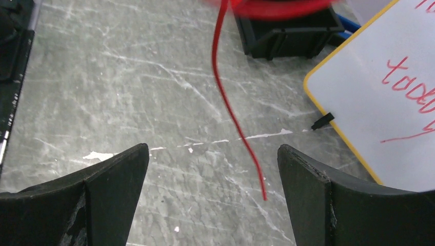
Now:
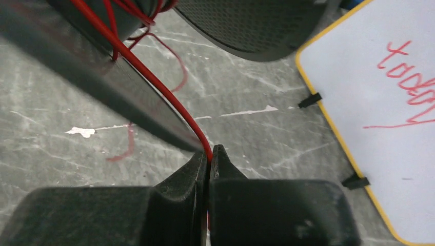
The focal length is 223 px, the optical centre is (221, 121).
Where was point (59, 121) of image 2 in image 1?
[79, 146]
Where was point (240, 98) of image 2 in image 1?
[255, 123]
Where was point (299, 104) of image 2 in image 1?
[312, 127]
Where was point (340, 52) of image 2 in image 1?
[345, 73]
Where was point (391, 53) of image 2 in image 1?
[392, 69]
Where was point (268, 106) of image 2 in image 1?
[282, 130]
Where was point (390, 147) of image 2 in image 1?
[412, 159]
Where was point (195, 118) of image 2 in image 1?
[213, 142]
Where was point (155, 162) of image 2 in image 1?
[174, 186]
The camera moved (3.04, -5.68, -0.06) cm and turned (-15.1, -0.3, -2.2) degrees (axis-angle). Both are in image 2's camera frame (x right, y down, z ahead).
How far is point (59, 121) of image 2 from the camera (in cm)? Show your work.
Same point in image 1: (79, 146)
Lens distortion: small
With the camera's turn undone = (79, 146) rotated by (15.1, 0.3, 2.2) degrees = (80, 81)
Shift in y = 81 - 121 = -40 px
Pixels from centre = 81 - 121 = -40 px
Depth = (focal length * move down - pixels from centre * move ahead) / shift = (223 * (-5.68) - (-40) * (-0.06)) / (-40) = (-1266.64 - 2.4) / (-40) = -1269.04 / (-40) = 31.7 cm
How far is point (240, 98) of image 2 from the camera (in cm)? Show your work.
Same point in image 1: (255, 123)
Lens distortion: small
With the camera's turn undone = (255, 123) rotated by (15.1, 0.3, 2.2) degrees = (258, 64)
Shift in y = 64 - 98 = -34 px
Pixels from centre = 64 - 121 = -57 px
Depth = (focal length * move down - pixels from centre * move ahead) / shift = (223 * (-5.68) - (-57) * (-0.06)) / (-34) = (-1266.64 - 3.42) / (-34) = -1270.06 / (-34) = 37.4 cm
